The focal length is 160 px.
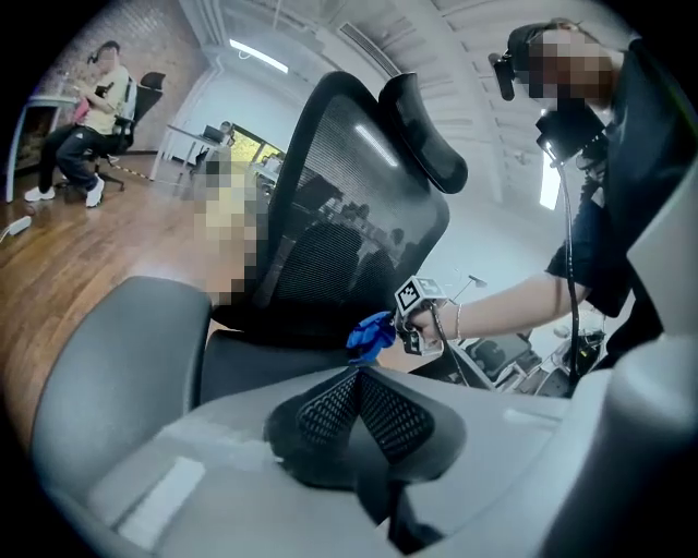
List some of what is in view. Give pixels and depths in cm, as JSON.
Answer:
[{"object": "cloth", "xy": [371, 331], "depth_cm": 43.6}, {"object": "chair", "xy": [337, 217], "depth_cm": 30.2}]

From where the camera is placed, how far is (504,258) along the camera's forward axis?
81.67 inches

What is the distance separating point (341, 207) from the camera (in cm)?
29.7

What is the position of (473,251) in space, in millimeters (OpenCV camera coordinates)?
(2024, -585, 2456)

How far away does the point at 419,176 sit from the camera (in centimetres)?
38.0

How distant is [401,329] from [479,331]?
159 mm

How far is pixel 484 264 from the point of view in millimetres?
2295

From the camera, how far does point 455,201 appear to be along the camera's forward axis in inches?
111.20

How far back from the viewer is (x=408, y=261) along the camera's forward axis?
0.48m

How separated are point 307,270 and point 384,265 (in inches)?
8.27

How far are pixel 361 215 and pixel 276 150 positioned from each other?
4703 mm

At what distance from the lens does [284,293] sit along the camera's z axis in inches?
12.13

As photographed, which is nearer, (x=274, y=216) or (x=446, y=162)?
(x=274, y=216)

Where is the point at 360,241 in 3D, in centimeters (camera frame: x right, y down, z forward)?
(1.1, -9.7, 35.9)

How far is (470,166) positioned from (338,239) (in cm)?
355.4

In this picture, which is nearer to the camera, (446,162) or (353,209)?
(353,209)

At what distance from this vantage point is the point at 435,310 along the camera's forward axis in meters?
0.31

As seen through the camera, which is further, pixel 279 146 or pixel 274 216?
pixel 279 146
